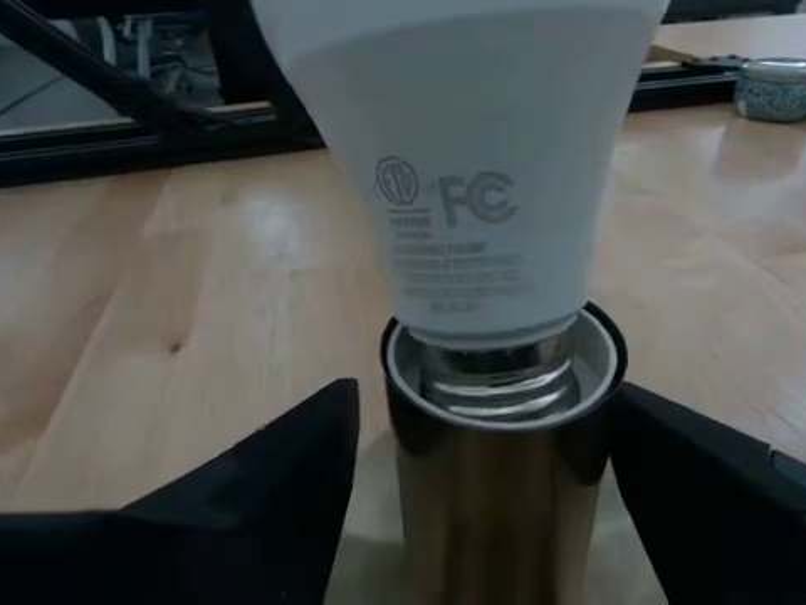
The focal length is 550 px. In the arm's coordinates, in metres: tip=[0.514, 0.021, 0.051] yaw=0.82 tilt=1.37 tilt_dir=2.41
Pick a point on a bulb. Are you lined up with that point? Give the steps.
Bulb: at (465, 93)
Going straight down, the gripper lands at: (484, 571)
Gap right in the image ~ -0.002 m
Gap up in the image ~ -0.017 m (measured in the arm's xy plane; from this camera angle, the point appears above the landing spot)
Image right, in the arm's axes = (cos(yaw), sin(yaw)) = (cos(0.82), sin(0.82)) = (0.682, 0.731)
Image up, in the arm's axes = (-sin(yaw), cos(yaw)) = (-0.731, 0.682)
Move = gap right * image right + gap up * image up = -0.002 * (0.682, 0.731) + (-0.017) * (-0.731, 0.682) = (0.011, -0.013) m
New position = tip + move = (0.514, 0.021) + (0.011, -0.013) = (0.525, 0.008) m
Distance to move = sqrt(0.011**2 + (-0.013)**2) = 0.017 m
Lined up (within 0.02 m)? 0.017 < 0.02, so yes
